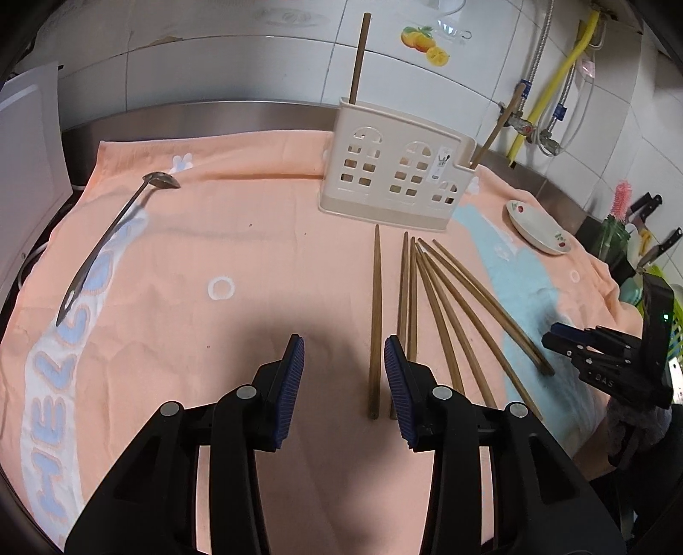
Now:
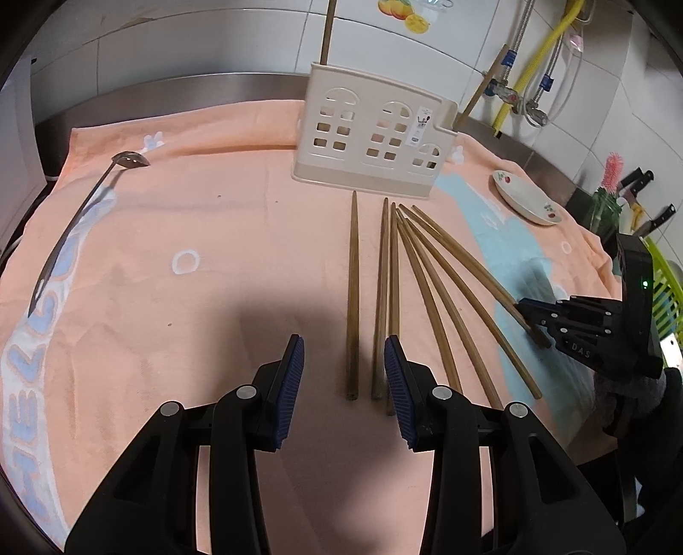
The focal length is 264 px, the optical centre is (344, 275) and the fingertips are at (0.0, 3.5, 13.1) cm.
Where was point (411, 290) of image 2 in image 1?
[428, 322]
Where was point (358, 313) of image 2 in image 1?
[381, 343]
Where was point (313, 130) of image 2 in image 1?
[340, 166]
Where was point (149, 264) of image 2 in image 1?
[184, 288]
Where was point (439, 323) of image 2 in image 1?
[451, 352]
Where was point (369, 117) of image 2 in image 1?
[393, 155]
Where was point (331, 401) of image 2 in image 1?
[355, 421]
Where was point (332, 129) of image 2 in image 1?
[358, 166]
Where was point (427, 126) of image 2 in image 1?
[446, 164]
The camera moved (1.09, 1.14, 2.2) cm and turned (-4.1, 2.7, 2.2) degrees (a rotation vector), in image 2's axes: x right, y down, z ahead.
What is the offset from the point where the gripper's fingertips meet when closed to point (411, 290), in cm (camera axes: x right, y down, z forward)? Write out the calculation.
In image 1: (428, 322)
Lens distortion: small
Corrected for the turn = (428, 322) rotated by (4.1, -2.7, -2.2) degrees = (415, 299)
Shift in y = 299 − 290 = 9 px, too small to triangulate
Estimated depth ≈ 22.4 cm
Right of the camera = (x − centre x) × depth / focal length = (411 − 344) × 22.4 / 264 = 5.7 cm
Down from the camera = (y − centre y) × depth / focal length = (290 − 275) × 22.4 / 264 = 1.3 cm
From the fingertips = (right, down, depth) − fingertips = (5.7, 1.3, 22.4) − (0.0, 3.5, 13.1) = (5.7, -2.2, 9.3) cm
Between the fingers? no
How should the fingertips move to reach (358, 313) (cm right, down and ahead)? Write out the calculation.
In image 1: (381, 343)
Lens distortion: too large to triangulate
Estimated depth ≈ 19.4 cm
Right of the camera = (x − centre x) × depth / focal length = (358 − 344) × 19.4 / 264 = 1.0 cm
Down from the camera = (y − centre y) × depth / focal length = (313 − 275) × 19.4 / 264 = 2.8 cm
From the fingertips = (right, down, depth) − fingertips = (1.0, 2.8, 19.4) − (0.0, 3.5, 13.1) = (1.0, -0.7, 6.3) cm
Between the fingers? no
